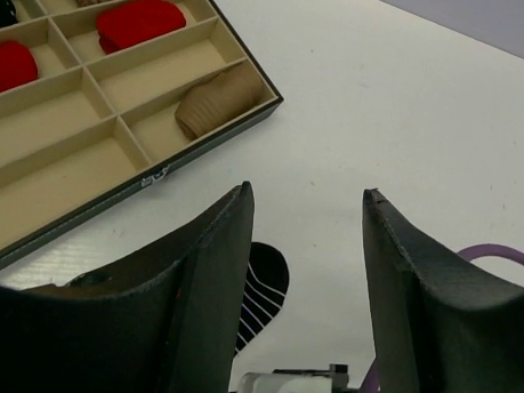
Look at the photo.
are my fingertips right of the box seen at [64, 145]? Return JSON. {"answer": true}
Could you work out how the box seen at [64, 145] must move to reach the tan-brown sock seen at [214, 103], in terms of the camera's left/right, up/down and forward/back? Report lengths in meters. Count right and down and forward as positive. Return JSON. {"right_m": 0.119, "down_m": -0.044, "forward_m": 0.066}
